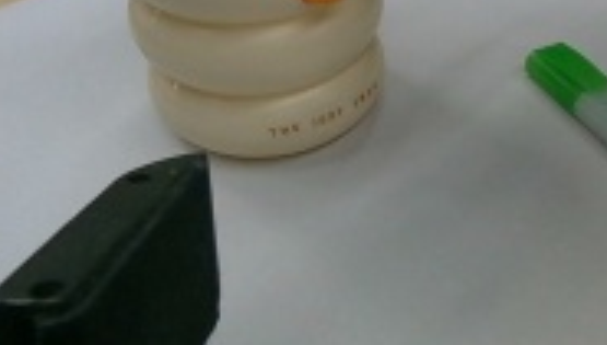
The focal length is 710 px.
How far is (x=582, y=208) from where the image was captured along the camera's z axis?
0.267 metres

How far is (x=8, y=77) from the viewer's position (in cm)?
37.0

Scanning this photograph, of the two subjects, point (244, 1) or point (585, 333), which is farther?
point (244, 1)

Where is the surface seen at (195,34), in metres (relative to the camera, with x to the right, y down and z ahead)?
(-0.038, -0.050, 0.266)

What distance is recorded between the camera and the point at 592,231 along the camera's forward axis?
10.17 inches

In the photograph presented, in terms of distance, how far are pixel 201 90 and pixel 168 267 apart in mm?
207

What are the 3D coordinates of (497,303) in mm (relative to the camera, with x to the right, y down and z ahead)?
(67, 45, 240)

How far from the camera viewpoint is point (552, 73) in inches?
12.37

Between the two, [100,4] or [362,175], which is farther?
[100,4]

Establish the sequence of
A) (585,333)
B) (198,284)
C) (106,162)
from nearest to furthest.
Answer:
(198,284) → (585,333) → (106,162)

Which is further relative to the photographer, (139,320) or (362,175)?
(362,175)

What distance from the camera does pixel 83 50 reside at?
381mm

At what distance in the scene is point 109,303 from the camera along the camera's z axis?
7.4 centimetres

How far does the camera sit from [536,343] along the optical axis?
0.744ft

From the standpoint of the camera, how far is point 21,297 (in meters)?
0.070

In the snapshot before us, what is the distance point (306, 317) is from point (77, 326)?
0.182m

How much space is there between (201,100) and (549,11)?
203 millimetres

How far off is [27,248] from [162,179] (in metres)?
0.209

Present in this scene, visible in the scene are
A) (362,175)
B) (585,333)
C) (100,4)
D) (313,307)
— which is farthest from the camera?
(100,4)

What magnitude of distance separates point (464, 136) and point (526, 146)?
27mm

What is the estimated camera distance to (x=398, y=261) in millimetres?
259

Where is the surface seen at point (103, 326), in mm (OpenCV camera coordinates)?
(-19, 15, 73)

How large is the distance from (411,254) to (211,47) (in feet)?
0.344
